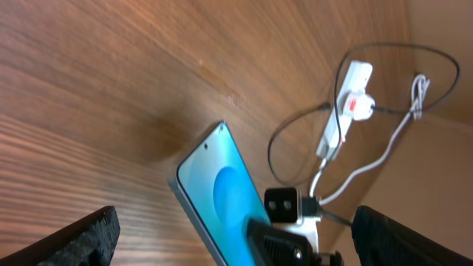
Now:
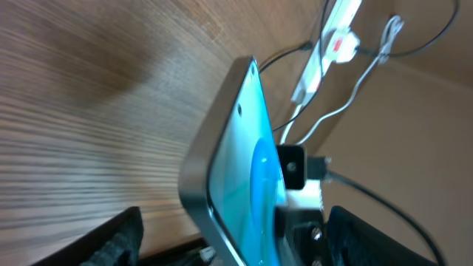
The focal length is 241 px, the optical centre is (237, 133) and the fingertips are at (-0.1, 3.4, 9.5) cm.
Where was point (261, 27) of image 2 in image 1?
[278, 95]
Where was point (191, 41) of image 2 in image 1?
[220, 109]
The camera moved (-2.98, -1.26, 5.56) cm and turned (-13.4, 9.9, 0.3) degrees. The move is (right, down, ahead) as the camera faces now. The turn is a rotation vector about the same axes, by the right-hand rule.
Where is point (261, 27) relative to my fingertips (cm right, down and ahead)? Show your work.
In image 1: (278, 95)
Lens distortion: small
Corrected for the turn = (278, 95) rotated by (13.4, -9.9, -0.3) degrees = (237, 35)
Disparity in x = 237 - 261 = -24 px
Pixels from centre = 237 - 237 = 0 px
Depth = (focal length × move right - pixels from centre × move ahead) / disparity = (241 × (-2.98) - 0 × 5.56) / (-24) = (-718.18 - 0) / (-24) = -718.18 / (-24) = 29.9 cm
Right of the camera ≈ 3.0 cm
Down from the camera ≈ -13.3 cm
From the fingertips = (right, down, depth) - fingertips = (3.0, -13.3, 29.9) - (-0.1, 3.4, 9.5) = (3.1, -16.7, 20.4) cm
Would the fingertips close on that exact spot? no
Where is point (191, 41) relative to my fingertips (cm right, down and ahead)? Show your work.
In image 1: (220, 109)
Lens distortion: small
Corrected for the turn = (220, 109) rotated by (13.4, -9.9, -0.3) degrees = (175, 48)
Disparity in x = 175 - 191 = -16 px
Pixels from centre = 175 - 237 = -62 px
Depth = (focal length × move right - pixels from centre × move ahead) / disparity = (241 × (-2.98) - (-62) × 5.56) / (-16) = (-718.18 - (-344.72)) / (-16) = -373.46 / (-16) = 23.3 cm
Right of the camera = (x - centre x) × depth / focal length = (191 - 237) × 23.3 / 241 = -4.4 cm
Down from the camera = (y - centre y) × depth / focal length = (41 - 133) × 23.3 / 241 = -8.9 cm
From the fingertips = (right, down, depth) - fingertips = (-4.4, -8.9, 23.3) - (-0.1, 3.4, 9.5) = (-4.3, -12.3, 13.8) cm
Would the fingertips close on that exact spot? no
